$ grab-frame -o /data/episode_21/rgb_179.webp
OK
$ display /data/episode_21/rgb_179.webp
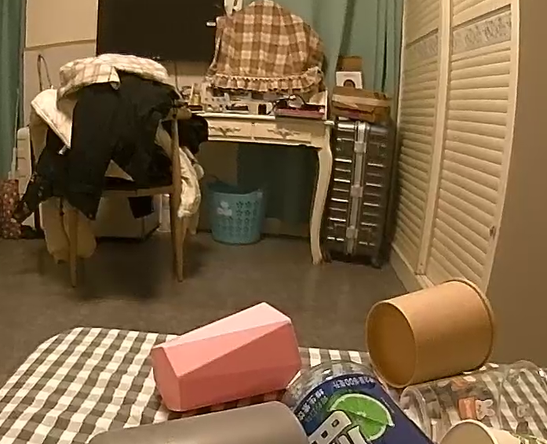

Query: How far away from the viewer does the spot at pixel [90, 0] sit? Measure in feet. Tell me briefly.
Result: About 8.6 ft from the camera.
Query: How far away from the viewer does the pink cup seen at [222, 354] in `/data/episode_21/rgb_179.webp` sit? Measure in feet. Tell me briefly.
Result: 1.0 ft, roughly.
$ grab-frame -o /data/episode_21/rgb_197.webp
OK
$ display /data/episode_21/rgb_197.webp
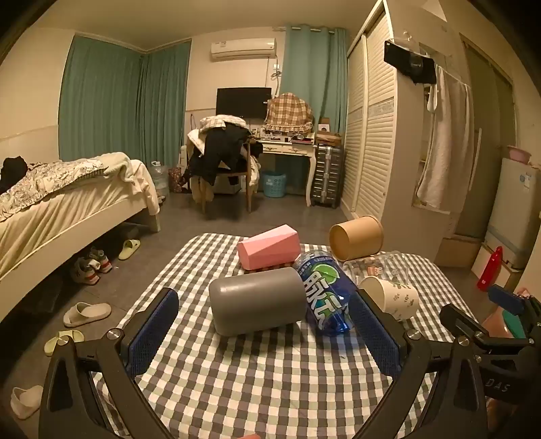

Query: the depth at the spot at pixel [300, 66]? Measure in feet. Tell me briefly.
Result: 6.7 ft from the camera.
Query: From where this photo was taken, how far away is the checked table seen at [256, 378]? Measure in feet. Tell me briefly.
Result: Around 0.6 ft.
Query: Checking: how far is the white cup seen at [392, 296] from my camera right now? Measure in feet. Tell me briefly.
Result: Maybe 0.7 ft.
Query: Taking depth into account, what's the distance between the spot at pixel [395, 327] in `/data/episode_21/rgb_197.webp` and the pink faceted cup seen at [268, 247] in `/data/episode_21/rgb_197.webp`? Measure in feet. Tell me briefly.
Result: Roughly 0.9 ft in a straight line.
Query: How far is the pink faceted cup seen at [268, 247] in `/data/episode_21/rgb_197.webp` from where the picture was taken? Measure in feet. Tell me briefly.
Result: Its depth is about 1.1 ft.
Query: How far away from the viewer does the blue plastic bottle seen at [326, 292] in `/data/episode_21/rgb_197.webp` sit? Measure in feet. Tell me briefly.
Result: 0.7 ft.
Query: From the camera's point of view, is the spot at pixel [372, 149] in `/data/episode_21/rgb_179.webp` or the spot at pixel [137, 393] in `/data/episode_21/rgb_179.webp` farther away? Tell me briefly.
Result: The spot at pixel [372, 149] in `/data/episode_21/rgb_179.webp`.
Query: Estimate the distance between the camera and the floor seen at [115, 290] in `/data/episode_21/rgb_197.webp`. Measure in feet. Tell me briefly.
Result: Depth: 3.0 ft.
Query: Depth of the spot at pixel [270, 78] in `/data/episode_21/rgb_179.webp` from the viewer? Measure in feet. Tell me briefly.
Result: Approximately 8.1 ft.
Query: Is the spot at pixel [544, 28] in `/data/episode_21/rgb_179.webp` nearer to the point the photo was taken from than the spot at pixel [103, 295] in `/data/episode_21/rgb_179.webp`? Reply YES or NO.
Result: YES
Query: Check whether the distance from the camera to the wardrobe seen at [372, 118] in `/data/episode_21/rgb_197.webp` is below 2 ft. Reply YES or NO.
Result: NO
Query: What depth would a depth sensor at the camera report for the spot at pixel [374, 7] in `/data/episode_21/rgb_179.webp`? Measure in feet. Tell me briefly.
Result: Somewhere near 8.3 ft.
